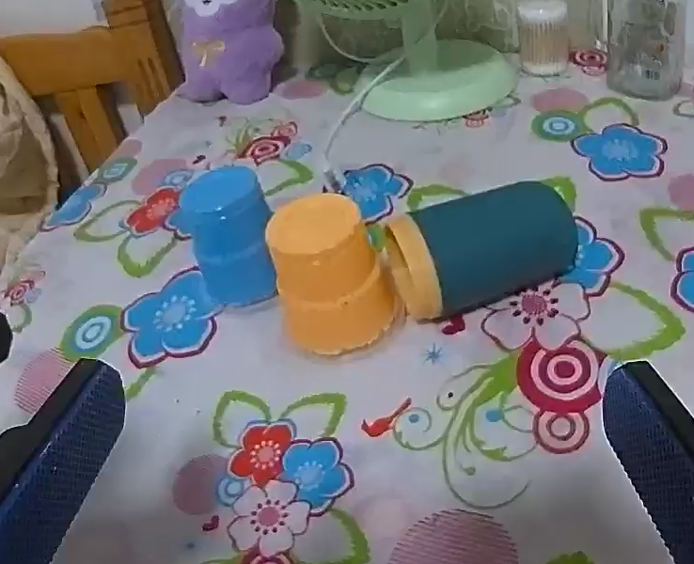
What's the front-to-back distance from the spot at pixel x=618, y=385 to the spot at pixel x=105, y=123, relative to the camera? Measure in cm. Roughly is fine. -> 71 centimeters
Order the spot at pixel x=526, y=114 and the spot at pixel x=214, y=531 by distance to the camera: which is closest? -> The spot at pixel x=214, y=531
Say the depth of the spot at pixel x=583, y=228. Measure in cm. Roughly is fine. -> 38 centimeters
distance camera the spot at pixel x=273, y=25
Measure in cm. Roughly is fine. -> 63 centimeters
